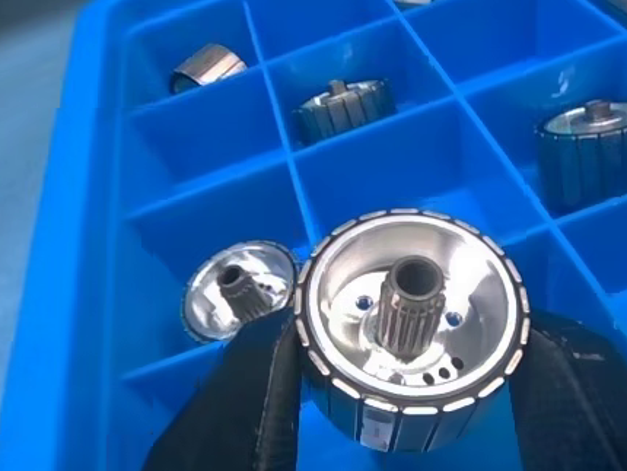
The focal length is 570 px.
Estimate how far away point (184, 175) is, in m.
0.218
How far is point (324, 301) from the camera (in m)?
0.101
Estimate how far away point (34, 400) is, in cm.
11.1
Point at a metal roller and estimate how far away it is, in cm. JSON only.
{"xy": [410, 322], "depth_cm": 9.3}
